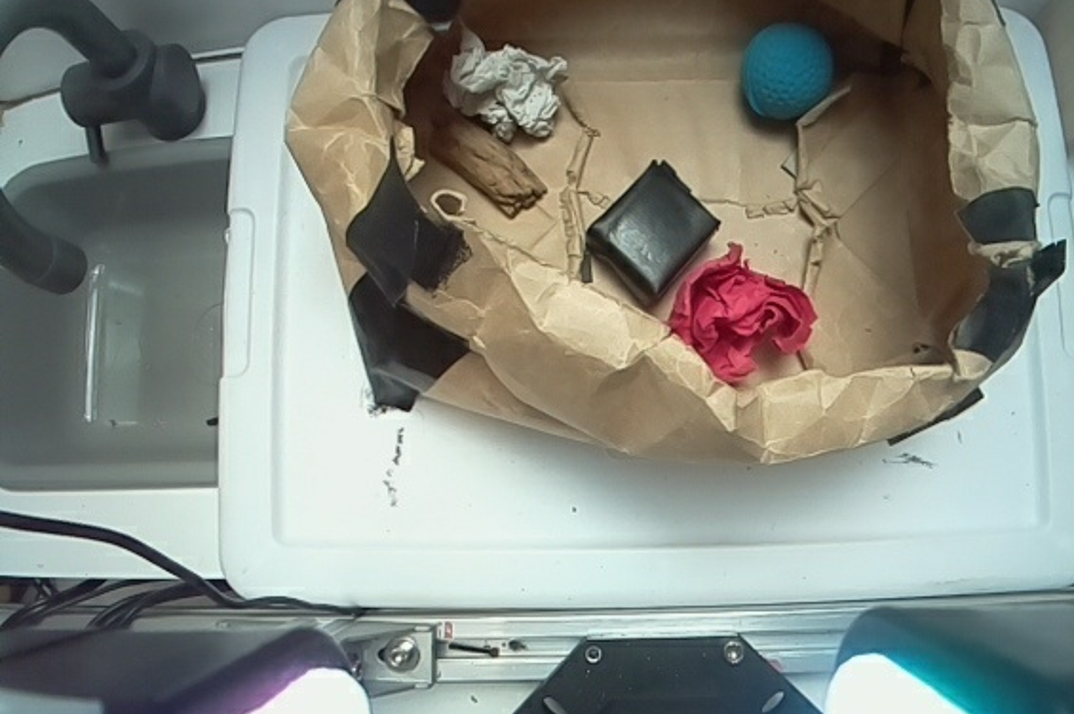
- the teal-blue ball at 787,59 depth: 26.5 cm
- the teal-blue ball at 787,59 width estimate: 3.8 cm
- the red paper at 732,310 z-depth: 26.7 cm
